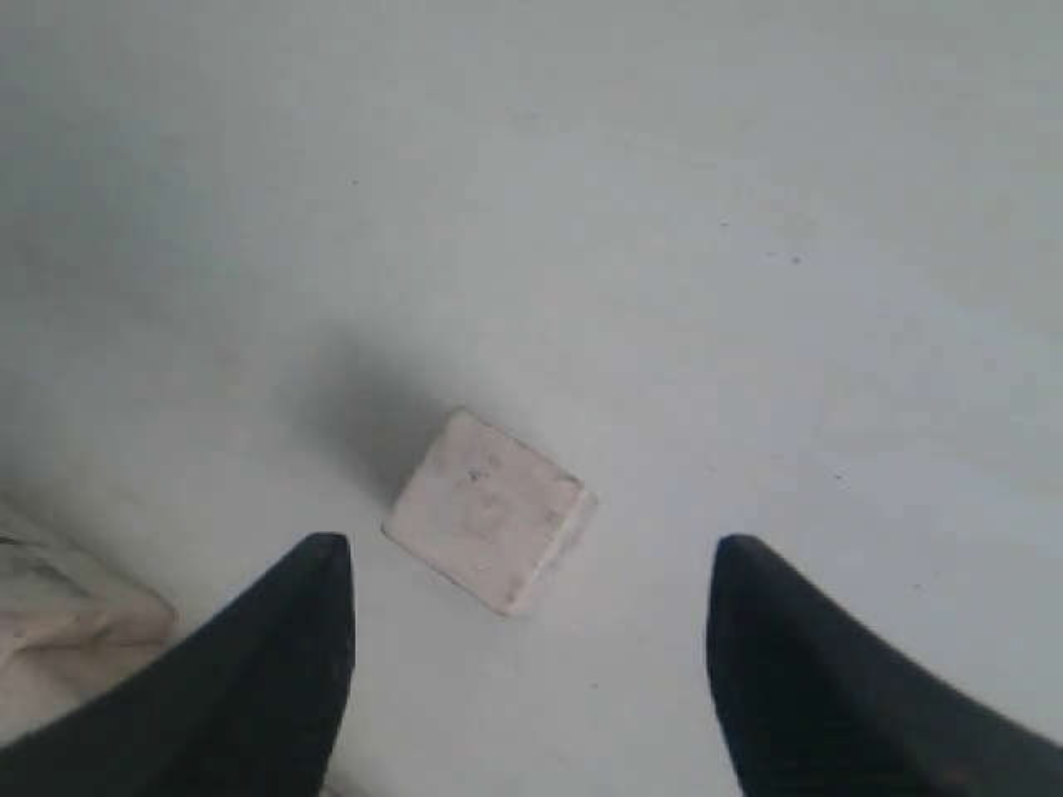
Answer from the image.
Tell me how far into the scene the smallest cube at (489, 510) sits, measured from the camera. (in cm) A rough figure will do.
21
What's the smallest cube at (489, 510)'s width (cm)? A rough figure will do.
4
